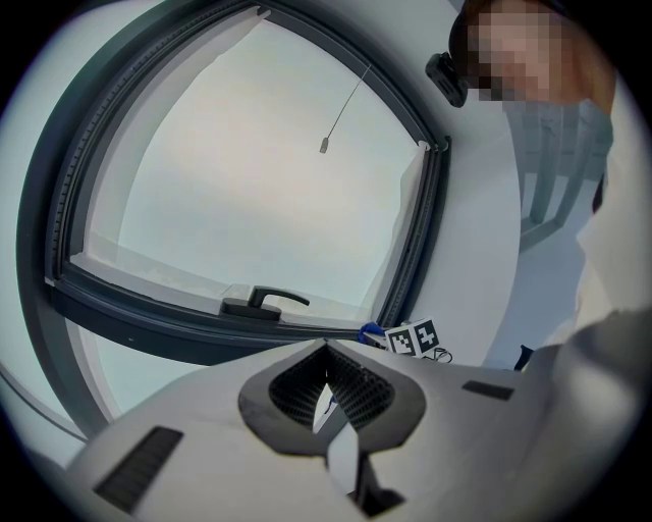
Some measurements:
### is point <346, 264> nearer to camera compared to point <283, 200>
No

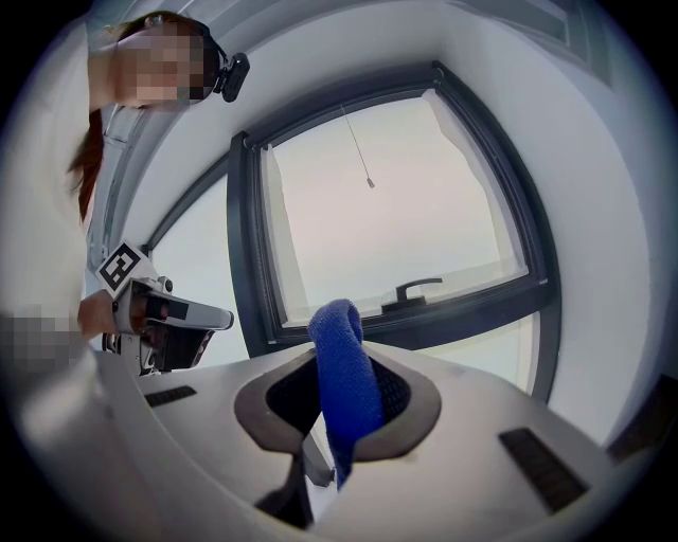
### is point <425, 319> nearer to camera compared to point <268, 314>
Yes

